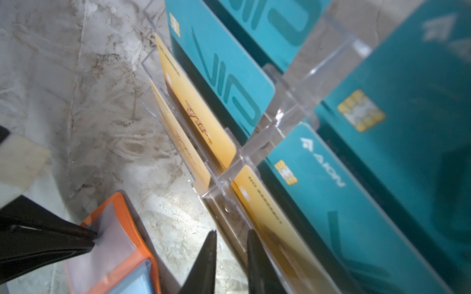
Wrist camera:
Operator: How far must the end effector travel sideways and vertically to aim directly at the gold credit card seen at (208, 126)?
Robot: Left: 1.3 cm, then up: 5.4 cm
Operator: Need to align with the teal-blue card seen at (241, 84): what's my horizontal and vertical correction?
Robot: Right: 0.5 cm, then up: 7.8 cm
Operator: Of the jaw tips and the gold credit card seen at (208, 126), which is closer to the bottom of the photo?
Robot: The jaw tips
